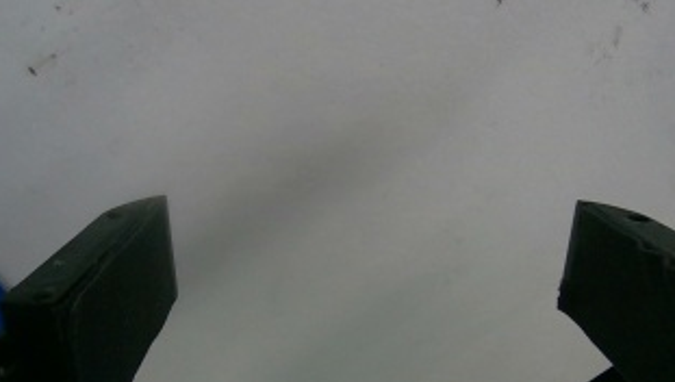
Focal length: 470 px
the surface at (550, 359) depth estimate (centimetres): 19.6
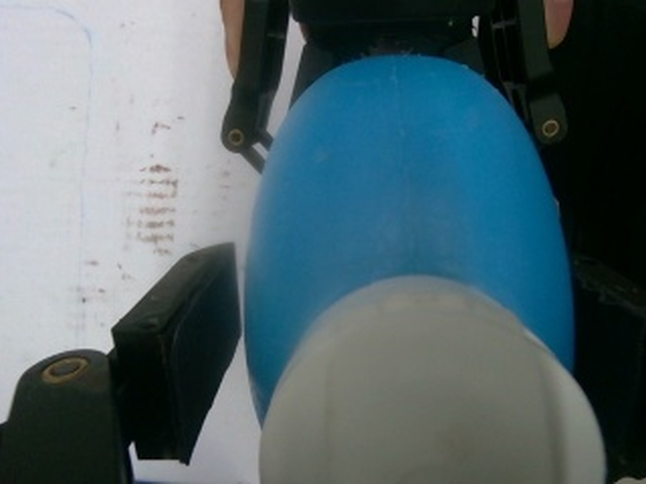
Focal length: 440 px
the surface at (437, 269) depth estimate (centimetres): 6.9
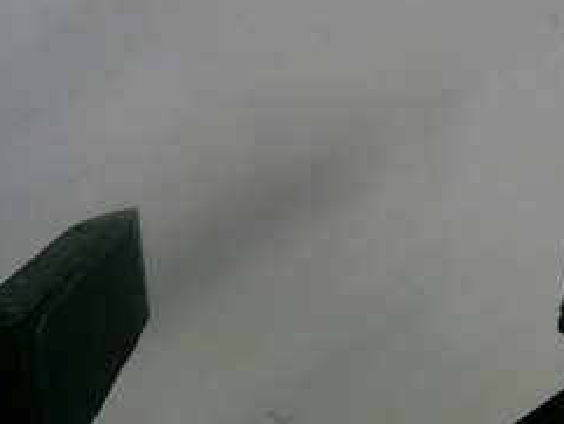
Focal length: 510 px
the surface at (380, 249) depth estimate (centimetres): 17.0
